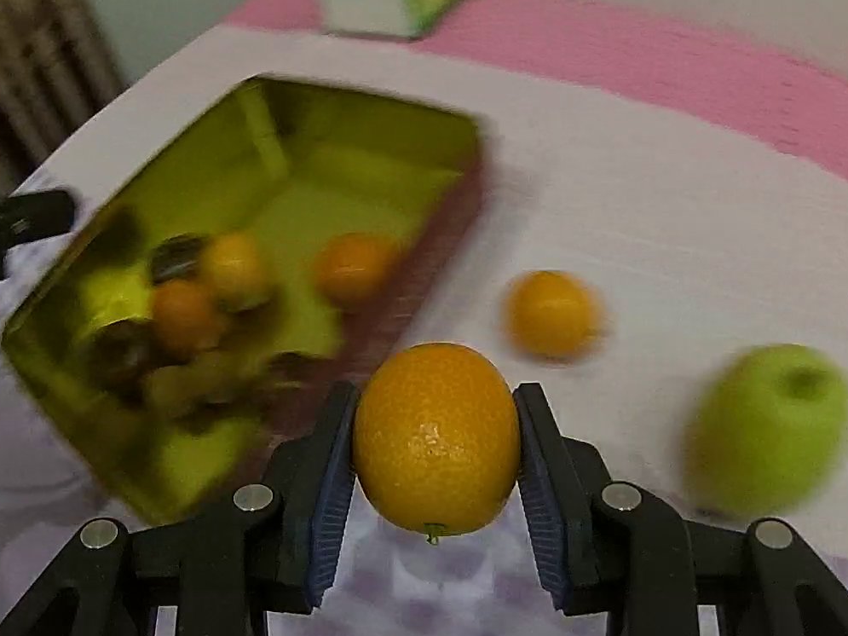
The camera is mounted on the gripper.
The physical width of the smaller orange comes out to 4.1 cm.
A string stretched from the gold tin at (302, 129) to the green pear at (770, 427) would measure 30.9 cm.
The z-distance from the camera to the smaller orange is 20.5 cm.
